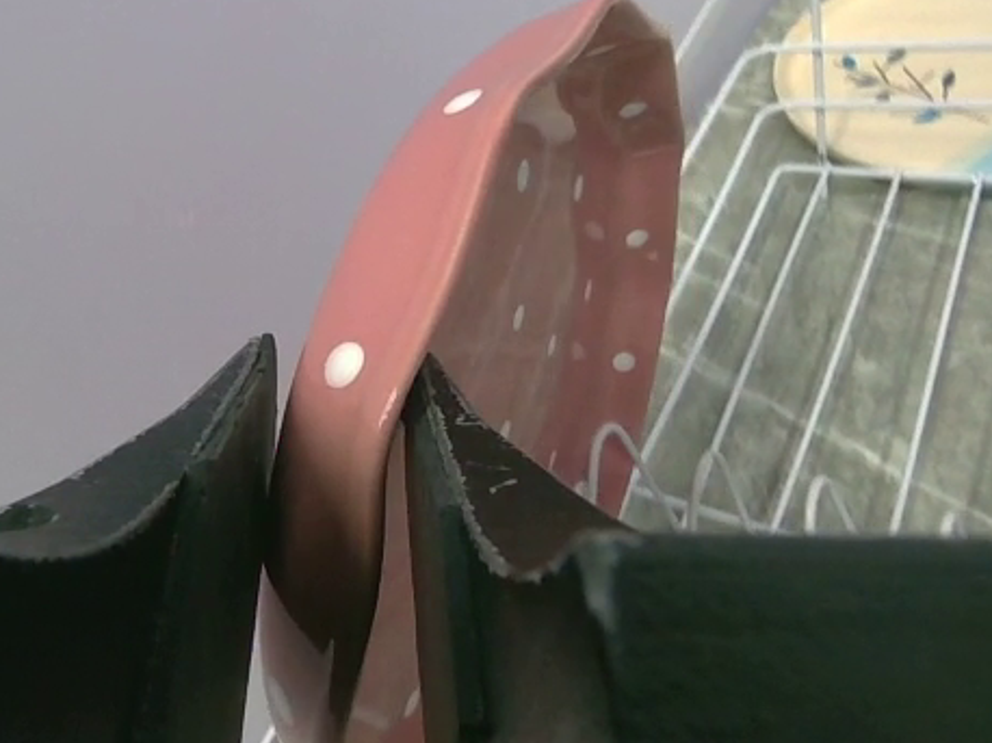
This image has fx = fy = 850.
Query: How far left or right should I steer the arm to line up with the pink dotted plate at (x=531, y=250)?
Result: right 1.7 in
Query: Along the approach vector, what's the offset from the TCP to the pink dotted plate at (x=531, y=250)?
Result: 2.2 in
